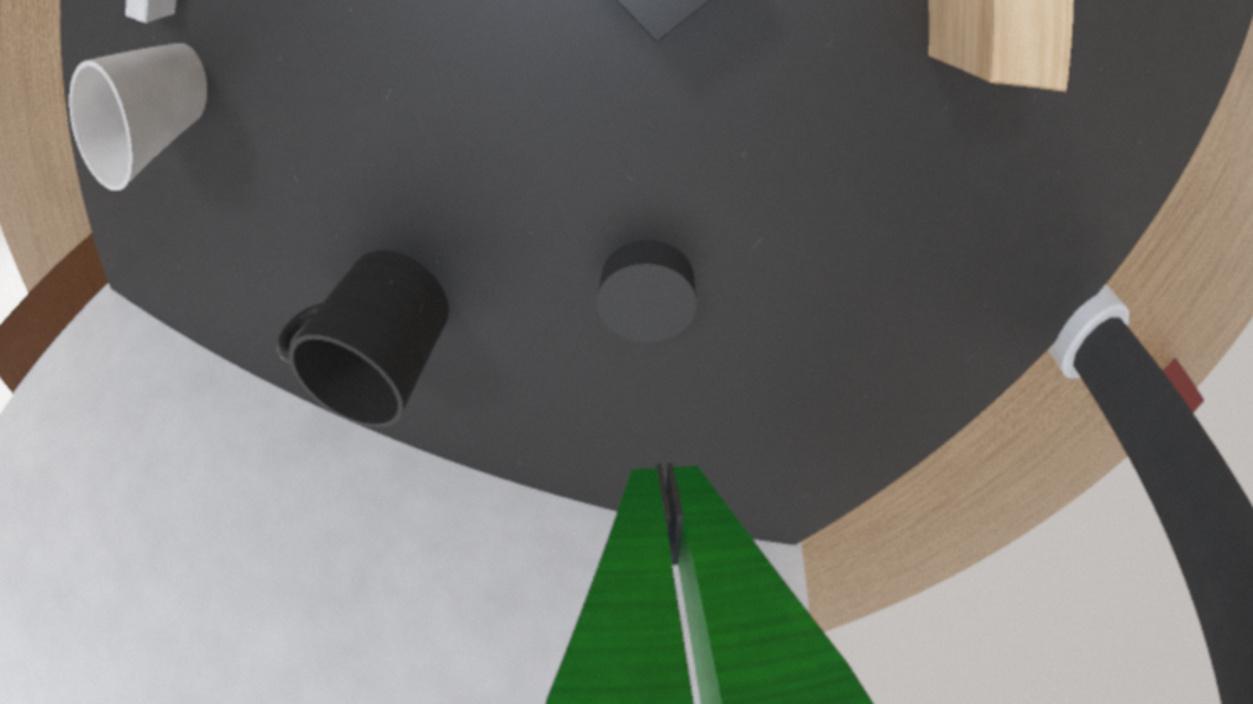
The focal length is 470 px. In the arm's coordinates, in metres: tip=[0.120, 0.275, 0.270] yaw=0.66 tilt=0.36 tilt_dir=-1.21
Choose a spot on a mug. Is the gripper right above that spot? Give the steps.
Mug: pixel (375, 325)
Where the gripper would land: (661, 140)
Offset right in the image ~ -0.156 m
Offset up in the image ~ -0.082 m
Image right, in the arm's axes = (cos(yaw), sin(yaw)) = (cos(0.66), sin(0.66)) = (0.790, 0.613)
Image up, in the arm's axes = (-sin(yaw), cos(yaw)) = (-0.613, 0.790)
Move = offset right * image right + offset up * image up = -0.156 * (0.790, 0.613) + (-0.082) * (-0.613, 0.790) = (-0.073, -0.160) m
New position = tip + move = (0.120, 0.275) + (-0.073, -0.160) = (0.047, 0.115) m
Length of the move = sqrt((-0.073)**2 + (-0.160)**2) = 0.176 m
Lined up (within 0.02 m)? 0.176 >= 0.02, so no
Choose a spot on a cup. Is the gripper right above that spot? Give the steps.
Cup: pixel (145, 105)
Where the gripper would land: (661, 140)
Offset right in the image ~ -0.293 m
Offset up in the image ~ 0.072 m
Image right, in the arm's axes = (cos(yaw), sin(yaw)) = (cos(0.66), sin(0.66)) = (0.790, 0.613)
Image up, in the arm's axes = (-sin(yaw), cos(yaw)) = (-0.613, 0.790)
Move = offset right * image right + offset up * image up = -0.293 * (0.790, 0.613) + 0.072 * (-0.613, 0.790) = (-0.276, -0.123) m
New position = tip + move = (0.120, 0.275) + (-0.276, -0.123) = (-0.156, 0.152) m
Length of the move = sqrt((-0.276)**2 + (-0.123)**2) = 0.302 m
Lined up (within 0.02 m)? 0.302 >= 0.02, so no
